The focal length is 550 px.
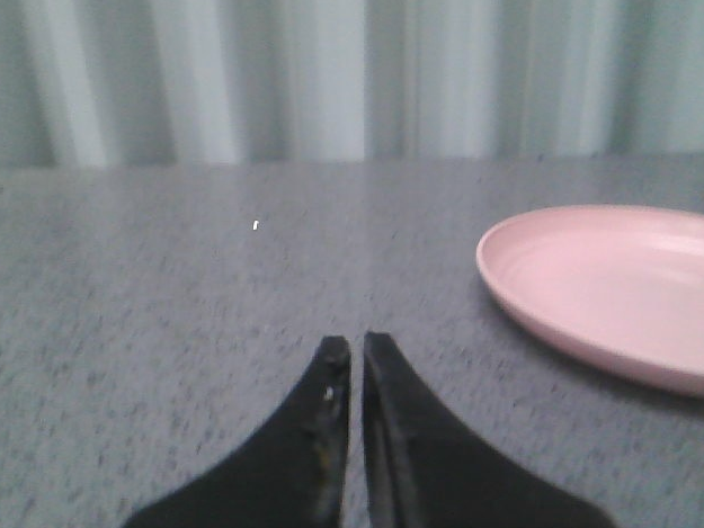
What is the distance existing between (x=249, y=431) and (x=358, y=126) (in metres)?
0.47

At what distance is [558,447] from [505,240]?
164 millimetres

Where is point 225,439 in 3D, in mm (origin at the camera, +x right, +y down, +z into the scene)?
(-51, 70, 227)

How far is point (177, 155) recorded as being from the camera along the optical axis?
2.115 feet

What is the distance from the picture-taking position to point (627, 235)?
38.8 centimetres

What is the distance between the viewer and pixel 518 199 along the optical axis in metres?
0.51

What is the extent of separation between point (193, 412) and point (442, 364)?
117 mm

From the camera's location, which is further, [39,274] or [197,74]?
[197,74]

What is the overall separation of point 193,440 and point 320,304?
0.12 m

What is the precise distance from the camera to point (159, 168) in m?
0.61

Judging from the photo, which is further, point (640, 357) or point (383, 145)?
point (383, 145)

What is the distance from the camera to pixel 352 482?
0.21 meters

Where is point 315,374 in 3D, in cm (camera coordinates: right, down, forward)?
(-0.6, 1.8, 9.4)

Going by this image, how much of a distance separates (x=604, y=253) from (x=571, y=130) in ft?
1.03

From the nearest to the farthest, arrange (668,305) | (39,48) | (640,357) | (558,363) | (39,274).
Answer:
(640,357)
(558,363)
(668,305)
(39,274)
(39,48)

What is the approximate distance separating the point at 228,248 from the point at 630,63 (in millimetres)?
489

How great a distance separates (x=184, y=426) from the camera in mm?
235

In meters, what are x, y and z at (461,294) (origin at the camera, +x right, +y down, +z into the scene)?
(0.066, 0.018, 0.337)

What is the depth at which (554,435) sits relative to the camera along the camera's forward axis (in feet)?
0.75

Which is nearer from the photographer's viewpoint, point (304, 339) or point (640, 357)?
point (640, 357)

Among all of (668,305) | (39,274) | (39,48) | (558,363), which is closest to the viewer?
(558,363)

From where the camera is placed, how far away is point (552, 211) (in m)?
0.39

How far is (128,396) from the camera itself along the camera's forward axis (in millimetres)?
252
